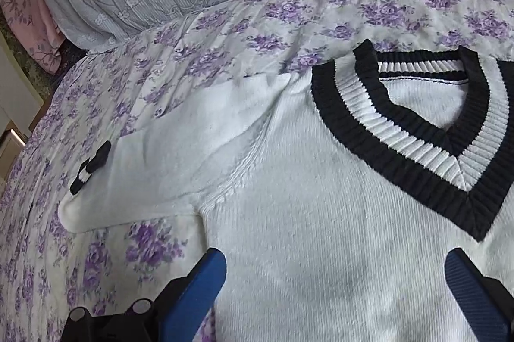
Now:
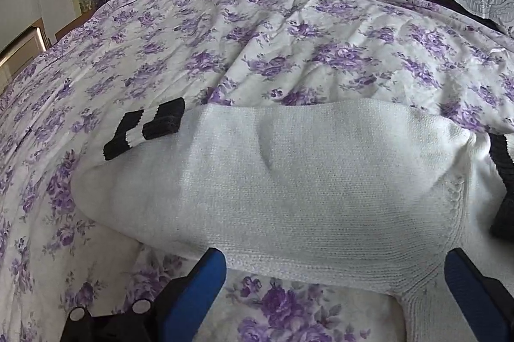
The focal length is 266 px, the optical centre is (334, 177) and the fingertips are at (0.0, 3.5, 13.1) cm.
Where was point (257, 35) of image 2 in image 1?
[149, 75]
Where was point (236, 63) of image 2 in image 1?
[135, 102]
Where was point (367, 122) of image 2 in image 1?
[196, 105]
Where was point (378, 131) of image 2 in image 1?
[202, 108]
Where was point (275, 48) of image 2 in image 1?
[163, 78]
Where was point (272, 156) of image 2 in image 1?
[147, 153]
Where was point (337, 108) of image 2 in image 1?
[184, 105]
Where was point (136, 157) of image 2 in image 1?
[89, 185]
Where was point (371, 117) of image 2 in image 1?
[200, 100]
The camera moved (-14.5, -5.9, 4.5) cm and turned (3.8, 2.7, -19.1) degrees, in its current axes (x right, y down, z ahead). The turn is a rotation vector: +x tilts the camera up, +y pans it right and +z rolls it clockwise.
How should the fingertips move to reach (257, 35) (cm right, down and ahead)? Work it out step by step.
Match in image 1: (149, 75)
Lens distortion: too large to triangulate
Estimated depth ≈ 27.0 cm
Right of the camera ≈ -9.0 cm
Down from the camera ≈ -16.6 cm
Offset = (right, down, depth) − fingertips = (-9.0, -16.6, 27.0) − (0.0, 3.5, 13.1) = (-9.0, -20.1, 13.9) cm
Between the fingers? no
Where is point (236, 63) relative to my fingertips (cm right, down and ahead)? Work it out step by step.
Match in image 1: (135, 102)
Lens distortion: too large to triangulate
Estimated depth ≈ 23.3 cm
Right of the camera ≈ -9.7 cm
Down from the camera ≈ -11.3 cm
Offset = (right, down, depth) − fingertips = (-9.7, -11.3, 23.3) − (0.0, 3.5, 13.1) = (-9.7, -14.8, 10.2) cm
Between the fingers? no
